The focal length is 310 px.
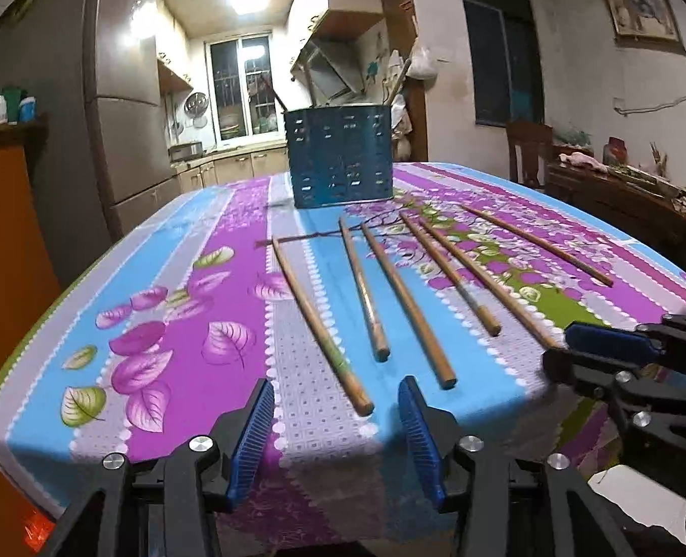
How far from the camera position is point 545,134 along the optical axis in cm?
162.3

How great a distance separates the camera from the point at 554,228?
1.051 feet

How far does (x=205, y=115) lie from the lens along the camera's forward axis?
9.538ft

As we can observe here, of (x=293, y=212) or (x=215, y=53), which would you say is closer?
(x=293, y=212)

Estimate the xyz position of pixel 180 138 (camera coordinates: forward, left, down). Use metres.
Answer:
(2.886, 1.800, -1.620)

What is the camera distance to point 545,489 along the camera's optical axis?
4.9cm

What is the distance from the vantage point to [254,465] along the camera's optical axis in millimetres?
81

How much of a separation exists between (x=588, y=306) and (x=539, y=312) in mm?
51

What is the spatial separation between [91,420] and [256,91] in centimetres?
386.7

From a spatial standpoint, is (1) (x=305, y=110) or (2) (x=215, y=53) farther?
(2) (x=215, y=53)

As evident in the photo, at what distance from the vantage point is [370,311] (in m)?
0.18

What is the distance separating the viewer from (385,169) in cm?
41.7

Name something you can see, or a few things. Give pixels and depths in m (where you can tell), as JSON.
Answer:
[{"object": "cluttered side table", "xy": [637, 196]}, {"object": "blue perforated utensil holder", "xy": [340, 161], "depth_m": 0.400}, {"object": "wooden chair", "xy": [529, 156], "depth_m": 1.704}, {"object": "flowered cloth", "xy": [174, 282], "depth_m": 0.252}]

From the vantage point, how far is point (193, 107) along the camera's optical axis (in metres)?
2.81

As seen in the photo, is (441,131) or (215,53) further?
(215,53)

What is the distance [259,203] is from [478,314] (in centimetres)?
40.6

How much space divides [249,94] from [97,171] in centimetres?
308.3

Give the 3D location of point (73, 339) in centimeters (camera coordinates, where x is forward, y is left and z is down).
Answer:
(18.2, 22.4, 4.5)
